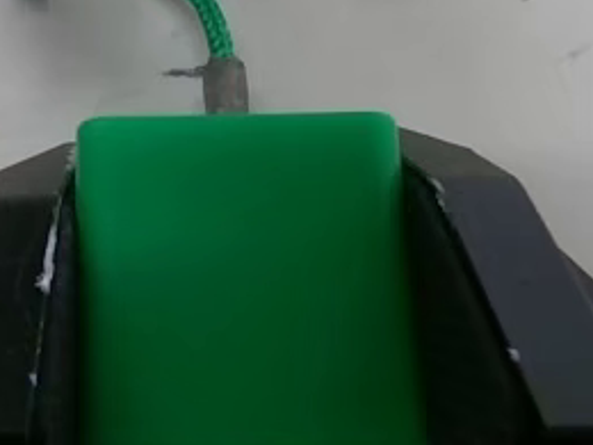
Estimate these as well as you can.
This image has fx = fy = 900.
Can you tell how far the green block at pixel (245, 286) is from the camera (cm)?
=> roughly 7.8 centimetres
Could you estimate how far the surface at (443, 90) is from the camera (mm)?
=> roughly 106 millimetres
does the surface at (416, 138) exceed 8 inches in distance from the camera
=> nope
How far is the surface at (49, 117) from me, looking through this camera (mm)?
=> roughly 99 millimetres
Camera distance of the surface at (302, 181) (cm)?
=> roughly 8.0 centimetres
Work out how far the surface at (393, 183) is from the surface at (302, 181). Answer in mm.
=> roughly 8 millimetres
